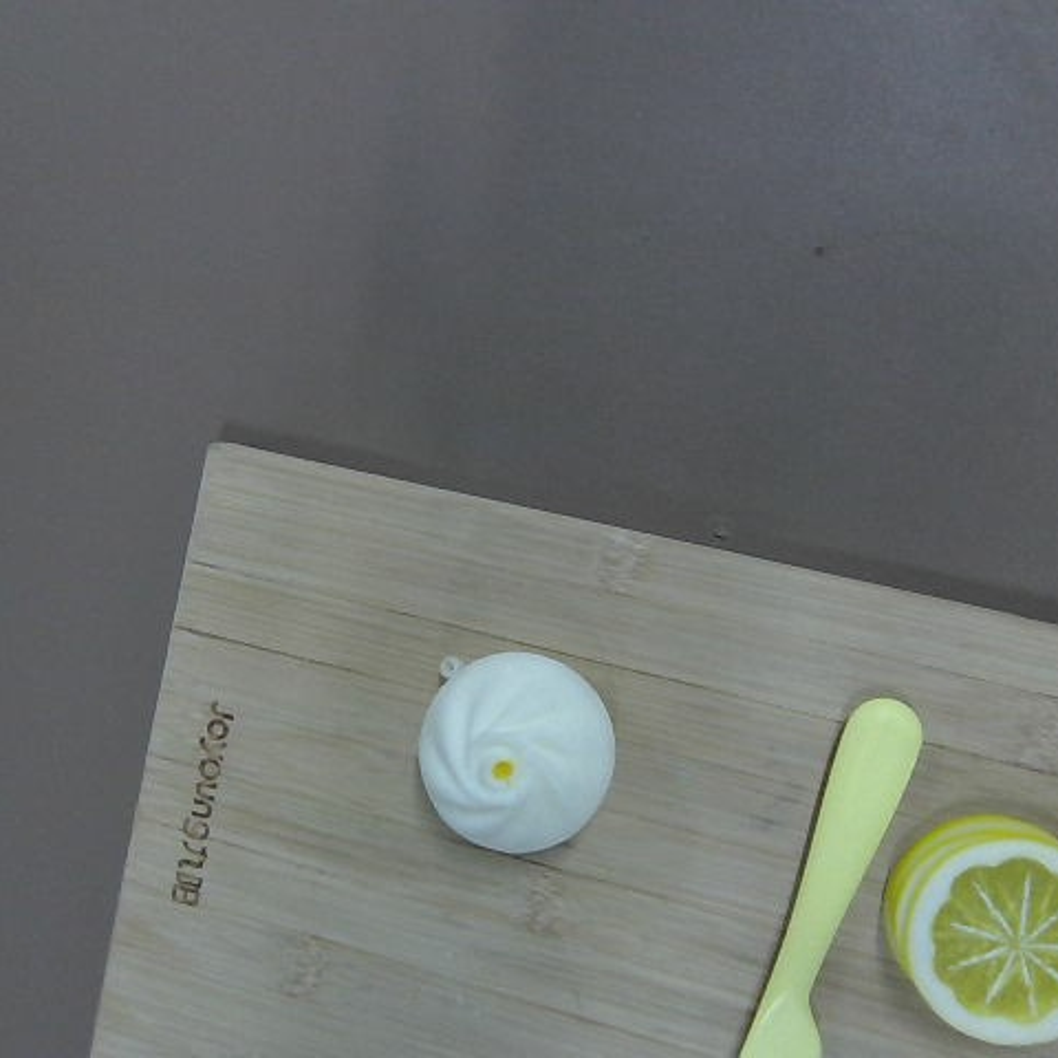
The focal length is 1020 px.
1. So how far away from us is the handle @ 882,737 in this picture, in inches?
11.7 in
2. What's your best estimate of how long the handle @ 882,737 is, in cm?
9.1 cm
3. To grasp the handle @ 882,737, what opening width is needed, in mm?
18 mm
